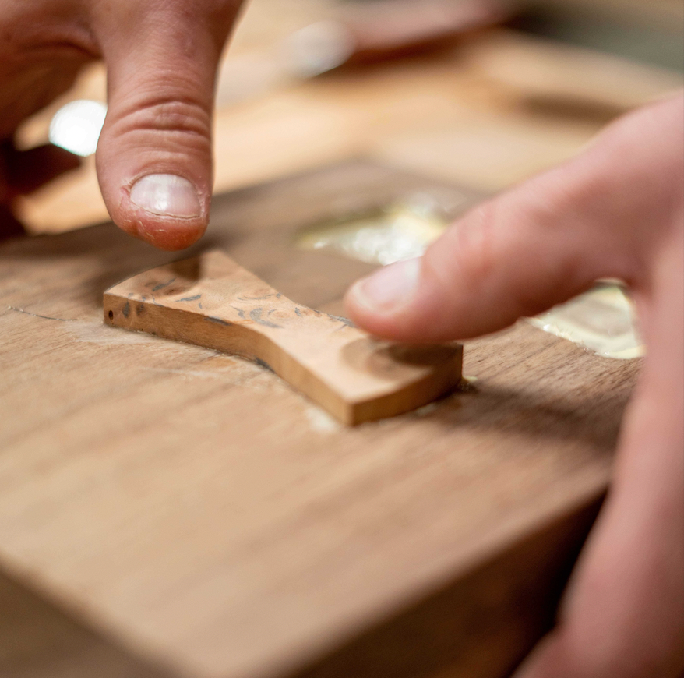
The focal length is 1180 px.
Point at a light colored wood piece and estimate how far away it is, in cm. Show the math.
Location: (282, 338)
Edge pixels: (117, 285), (447, 391)
Size in the image = √((447 - 117)² + (391 - 285)²) = 347 px
Physical size ≈ 6.3 cm
Depth = focal length · physical size / size in the image = 1180 · 6.3 / 347 = 21.4 cm
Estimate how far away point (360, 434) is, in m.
0.197
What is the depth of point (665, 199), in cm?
18.9
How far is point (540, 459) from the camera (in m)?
0.191
